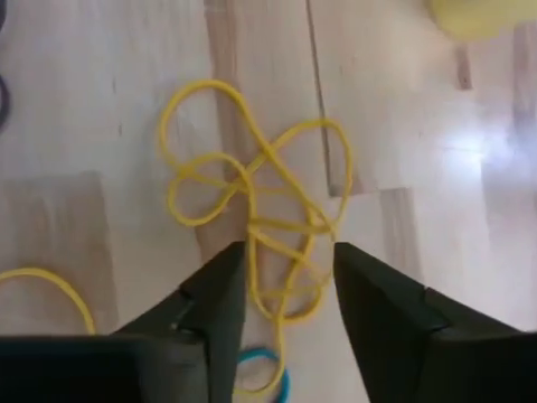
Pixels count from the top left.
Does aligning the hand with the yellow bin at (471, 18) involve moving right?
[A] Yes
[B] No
[A]
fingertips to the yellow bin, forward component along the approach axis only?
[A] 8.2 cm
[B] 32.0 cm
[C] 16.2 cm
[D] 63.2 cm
[A]
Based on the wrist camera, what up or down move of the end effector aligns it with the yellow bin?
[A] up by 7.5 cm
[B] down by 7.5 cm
[A]
